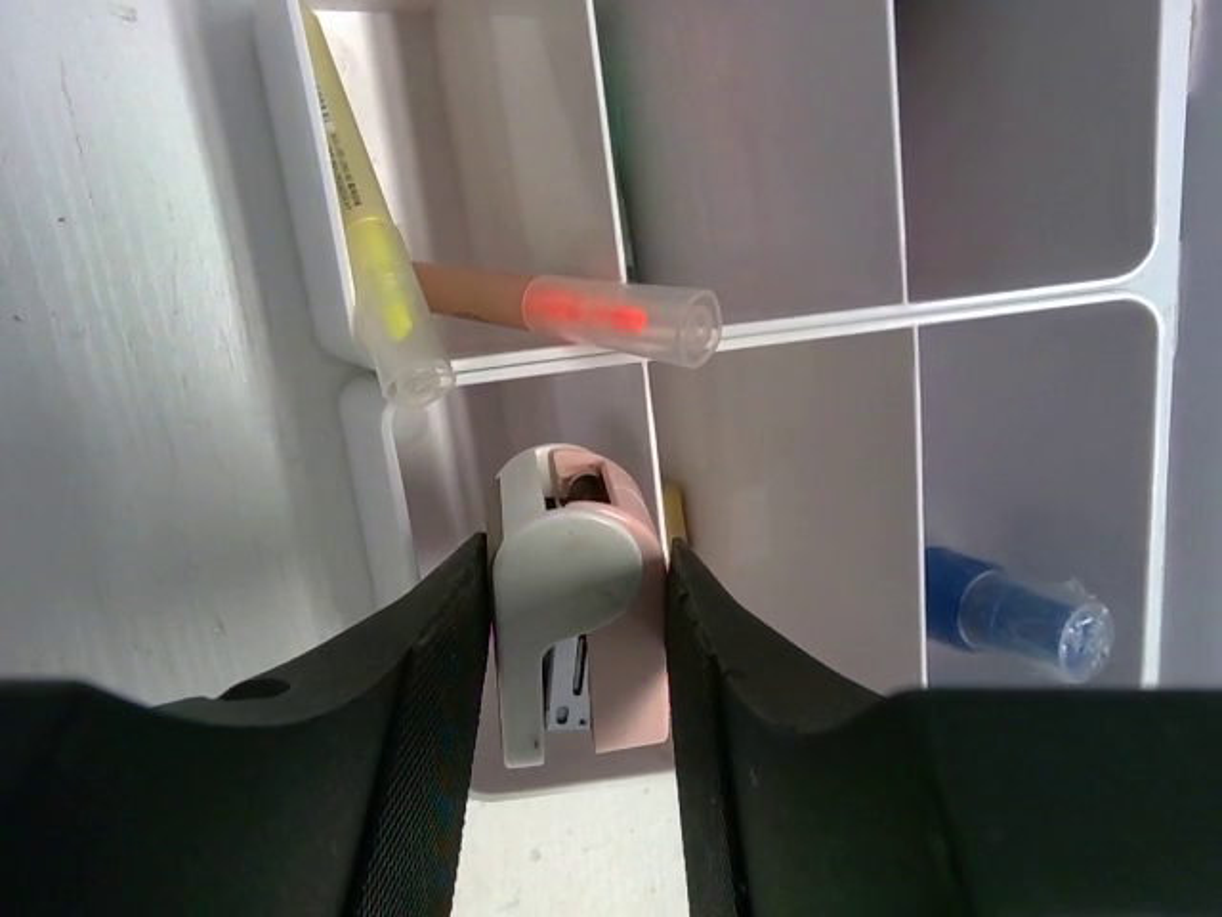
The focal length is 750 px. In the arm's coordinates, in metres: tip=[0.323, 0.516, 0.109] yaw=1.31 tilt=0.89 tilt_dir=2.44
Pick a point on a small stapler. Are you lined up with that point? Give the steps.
Small stapler: pixel (579, 562)
Going straight down, the gripper lands at: (579, 553)
Offset right in the image ≈ -0.011 m
Offset up in the image ≈ 0.004 m
Image right, in the arm's axes = (cos(yaw), sin(yaw)) = (cos(1.31), sin(1.31)) = (0.258, 0.966)
Image up, in the arm's axes = (-sin(yaw), cos(yaw)) = (-0.966, 0.258)
Move = offset right · image right + offset up · image up = -0.011 · (0.258, 0.966) + 0.004 · (-0.966, 0.258) = (-0.007, -0.010) m
Goal = tip + move = (0.323, 0.516) + (-0.007, -0.010) = (0.316, 0.506) m
Length of the move = √((-0.007)² + (-0.010)²) = 0.012 m
Lined up (within 0.02 m)? 0.012 < 0.02, so yes
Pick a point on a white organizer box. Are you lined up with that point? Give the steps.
White organizer box: pixel (923, 195)
Going straight down, the gripper lands at: (579, 553)
Offset right in the image ≈ 0.093 m
Offset up in the image ≈ 0.081 m
Image right, in the arm's axes = (cos(yaw), sin(yaw)) = (cos(1.31), sin(1.31)) = (0.258, 0.966)
Image up, in the arm's axes = (-sin(yaw), cos(yaw)) = (-0.966, 0.258)
Move = offset right · image right + offset up · image up = 0.093 · (0.258, 0.966) + 0.081 · (-0.966, 0.258) = (-0.054, 0.111) m
Goal = tip + move = (0.323, 0.516) + (-0.054, 0.111) = (0.269, 0.627) m
Length of the move = √((-0.054)² + 0.111²) = 0.123 m
Lined up (within 0.02 m)? 0.123 ≥ 0.02, so no
